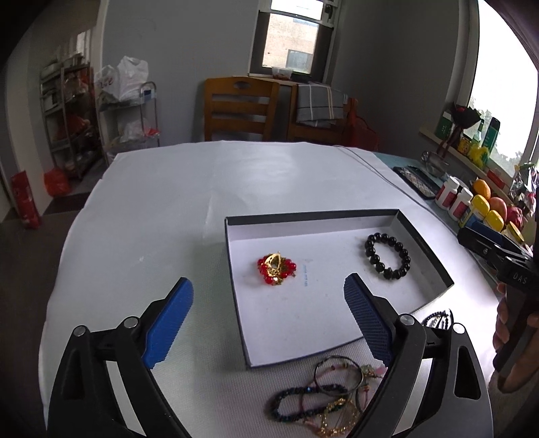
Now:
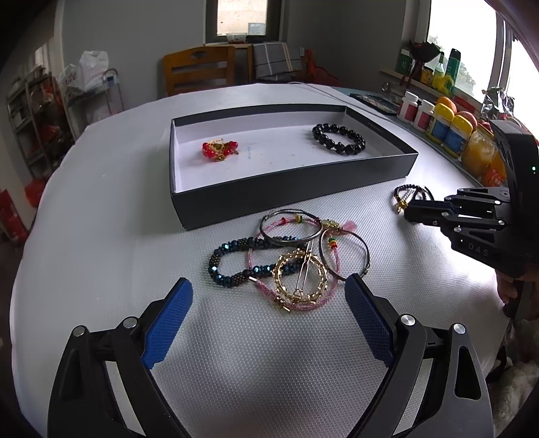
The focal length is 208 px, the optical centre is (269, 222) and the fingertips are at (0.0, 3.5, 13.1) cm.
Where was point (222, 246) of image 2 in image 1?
[282, 393]
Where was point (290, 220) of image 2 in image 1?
[338, 367]
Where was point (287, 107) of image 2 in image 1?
[343, 214]
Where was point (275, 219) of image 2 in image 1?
[326, 365]
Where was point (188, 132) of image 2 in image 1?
[241, 232]
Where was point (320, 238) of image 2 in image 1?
[359, 386]
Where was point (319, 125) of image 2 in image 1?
[371, 236]
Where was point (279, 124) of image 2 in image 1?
[333, 229]
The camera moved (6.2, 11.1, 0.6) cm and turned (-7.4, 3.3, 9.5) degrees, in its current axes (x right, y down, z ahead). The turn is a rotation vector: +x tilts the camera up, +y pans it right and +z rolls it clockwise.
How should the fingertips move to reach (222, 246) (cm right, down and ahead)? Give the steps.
In image 1: (282, 393)
Lens distortion: too large to triangulate
Estimated depth ≈ 15.0 cm
Right of the camera = (x - centre x) × depth / focal length = (222 - 269) × 15.0 / 208 = -3.4 cm
Down from the camera = (y - centre y) × depth / focal length = (246 - 222) × 15.0 / 208 = 1.7 cm
From the fingertips = (right, down, depth) - fingertips = (-3.4, 1.7, 15.0) - (0.0, 3.5, 13.1) = (-3.4, -1.8, 1.9) cm
Between the fingers? no
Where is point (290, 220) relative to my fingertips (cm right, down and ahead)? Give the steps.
In image 1: (338, 367)
Lens distortion: too large to triangulate
Estimated depth ≈ 17.6 cm
Right of the camera = (x - centre x) × depth / focal length = (290 - 269) × 17.6 / 208 = 1.8 cm
Down from the camera = (y - centre y) × depth / focal length = (220 - 222) × 17.6 / 208 = -0.2 cm
From the fingertips = (right, down, depth) - fingertips = (1.8, -0.2, 17.6) - (0.0, 3.5, 13.1) = (1.8, -3.7, 4.5) cm
Between the fingers? no
